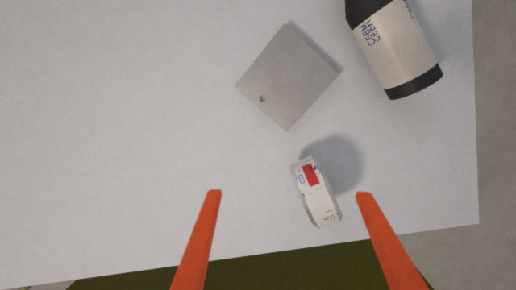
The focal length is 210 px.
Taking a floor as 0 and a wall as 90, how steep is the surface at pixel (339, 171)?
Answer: 0°
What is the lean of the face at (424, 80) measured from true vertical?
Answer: 85°
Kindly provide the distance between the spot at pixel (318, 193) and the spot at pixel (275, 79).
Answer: 0.148 meters
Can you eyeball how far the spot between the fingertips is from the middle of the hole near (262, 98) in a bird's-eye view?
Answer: 0.049 meters
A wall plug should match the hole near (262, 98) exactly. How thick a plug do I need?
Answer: 0.009 meters
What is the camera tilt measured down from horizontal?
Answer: 76°
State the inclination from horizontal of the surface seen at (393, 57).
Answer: 35°
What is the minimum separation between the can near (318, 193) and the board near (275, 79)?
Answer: 0.041 meters
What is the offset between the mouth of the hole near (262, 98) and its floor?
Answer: 0.005 meters
